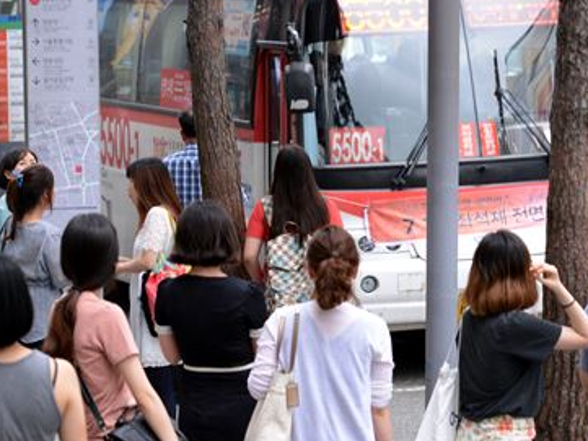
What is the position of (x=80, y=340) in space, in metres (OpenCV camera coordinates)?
(-0.72, 0.41, 11.30)

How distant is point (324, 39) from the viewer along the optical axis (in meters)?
24.0

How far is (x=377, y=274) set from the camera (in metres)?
23.5

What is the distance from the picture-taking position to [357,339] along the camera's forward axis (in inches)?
448

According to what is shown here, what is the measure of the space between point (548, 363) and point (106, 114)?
17402 millimetres

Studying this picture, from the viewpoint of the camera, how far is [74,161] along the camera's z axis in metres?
21.9

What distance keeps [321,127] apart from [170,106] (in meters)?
5.08

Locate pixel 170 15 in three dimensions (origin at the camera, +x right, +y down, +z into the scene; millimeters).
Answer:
(-1074, -1781, 29209)

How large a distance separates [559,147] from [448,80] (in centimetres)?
203

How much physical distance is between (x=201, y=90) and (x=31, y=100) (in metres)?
1.09

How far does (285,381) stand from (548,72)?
44.1 ft

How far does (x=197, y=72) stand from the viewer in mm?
21556

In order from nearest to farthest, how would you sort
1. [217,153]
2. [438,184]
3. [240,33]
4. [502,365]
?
1. [502,365]
2. [438,184]
3. [217,153]
4. [240,33]

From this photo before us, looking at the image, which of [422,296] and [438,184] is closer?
[438,184]

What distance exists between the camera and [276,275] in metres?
16.1

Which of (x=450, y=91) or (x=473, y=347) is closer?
(x=473, y=347)

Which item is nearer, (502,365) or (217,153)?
(502,365)

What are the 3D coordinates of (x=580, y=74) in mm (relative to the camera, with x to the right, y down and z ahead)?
(1123, -574, 13205)

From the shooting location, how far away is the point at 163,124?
28.6m

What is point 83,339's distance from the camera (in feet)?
37.0

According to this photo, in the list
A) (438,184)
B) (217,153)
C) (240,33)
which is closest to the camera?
(438,184)

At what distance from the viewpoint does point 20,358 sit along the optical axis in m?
9.02

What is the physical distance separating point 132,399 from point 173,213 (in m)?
4.56
